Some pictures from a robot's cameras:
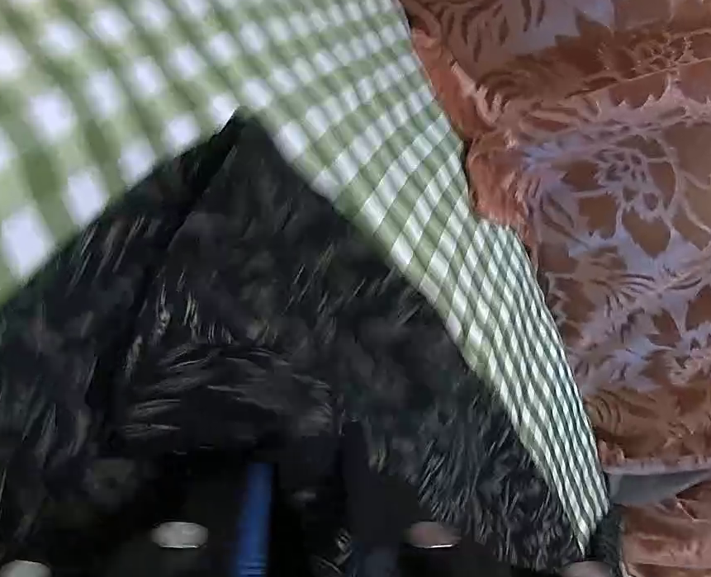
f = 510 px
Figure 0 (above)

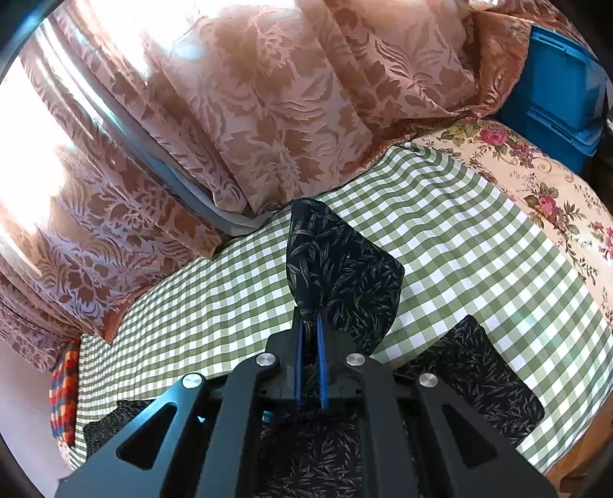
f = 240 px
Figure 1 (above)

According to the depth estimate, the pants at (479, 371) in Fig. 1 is six inches from the camera.
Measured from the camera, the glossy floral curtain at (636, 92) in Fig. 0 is thirteen inches away.
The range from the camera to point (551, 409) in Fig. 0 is nineteen inches.
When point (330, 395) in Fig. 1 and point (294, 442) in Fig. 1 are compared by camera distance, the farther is point (294, 442) in Fig. 1.
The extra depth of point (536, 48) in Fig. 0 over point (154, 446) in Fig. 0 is eleven inches.
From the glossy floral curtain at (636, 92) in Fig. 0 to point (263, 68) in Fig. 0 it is eleven inches.
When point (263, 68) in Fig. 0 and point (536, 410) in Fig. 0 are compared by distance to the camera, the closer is point (263, 68) in Fig. 0.
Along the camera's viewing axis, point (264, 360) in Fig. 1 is three inches out.
